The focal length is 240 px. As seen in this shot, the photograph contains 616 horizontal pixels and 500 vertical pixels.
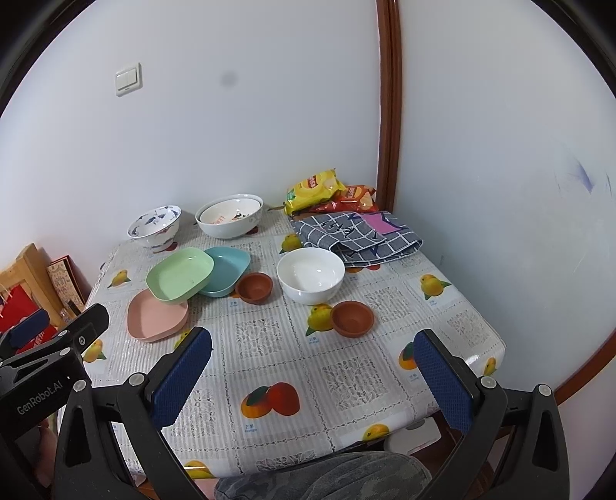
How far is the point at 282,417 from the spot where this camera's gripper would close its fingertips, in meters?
0.222

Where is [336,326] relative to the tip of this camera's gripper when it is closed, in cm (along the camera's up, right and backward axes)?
(-6.3, 3.5, -22.7)

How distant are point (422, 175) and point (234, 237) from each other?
57.7 cm

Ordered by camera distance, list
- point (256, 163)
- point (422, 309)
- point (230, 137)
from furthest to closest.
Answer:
point (256, 163) > point (230, 137) > point (422, 309)

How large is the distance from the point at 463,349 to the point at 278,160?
2.259 feet

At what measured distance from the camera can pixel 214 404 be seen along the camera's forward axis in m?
0.274

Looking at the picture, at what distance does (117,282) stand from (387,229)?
721 millimetres

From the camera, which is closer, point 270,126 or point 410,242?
point 410,242

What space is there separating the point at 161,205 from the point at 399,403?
799mm

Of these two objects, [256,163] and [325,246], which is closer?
[325,246]

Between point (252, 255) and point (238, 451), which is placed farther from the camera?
point (252, 255)

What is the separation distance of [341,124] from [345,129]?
0.023 metres

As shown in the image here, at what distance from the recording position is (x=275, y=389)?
0.299 m

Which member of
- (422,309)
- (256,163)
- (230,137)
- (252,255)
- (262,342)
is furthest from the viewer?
(256,163)

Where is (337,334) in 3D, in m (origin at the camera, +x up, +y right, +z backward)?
(-0.118, 0.039, -0.377)

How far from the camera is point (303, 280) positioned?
462mm

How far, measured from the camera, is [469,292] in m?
0.540

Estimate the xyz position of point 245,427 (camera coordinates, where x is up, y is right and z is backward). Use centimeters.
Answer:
(-22.2, -9.1, -25.2)

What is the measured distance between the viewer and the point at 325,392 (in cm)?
29.6

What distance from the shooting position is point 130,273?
1.625ft

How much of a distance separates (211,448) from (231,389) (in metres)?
0.099

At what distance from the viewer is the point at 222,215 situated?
67.3cm

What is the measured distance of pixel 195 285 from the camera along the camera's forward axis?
385 mm

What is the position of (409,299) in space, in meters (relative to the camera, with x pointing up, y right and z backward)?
(-0.072, 0.187, -0.431)

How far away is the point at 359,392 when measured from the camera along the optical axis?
0.963 feet

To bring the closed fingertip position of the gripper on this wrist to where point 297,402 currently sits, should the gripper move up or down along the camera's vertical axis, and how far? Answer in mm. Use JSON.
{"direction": "down", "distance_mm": 156}

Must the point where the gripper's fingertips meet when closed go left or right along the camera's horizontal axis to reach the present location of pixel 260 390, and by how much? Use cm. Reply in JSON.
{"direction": "left", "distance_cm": 7.6}
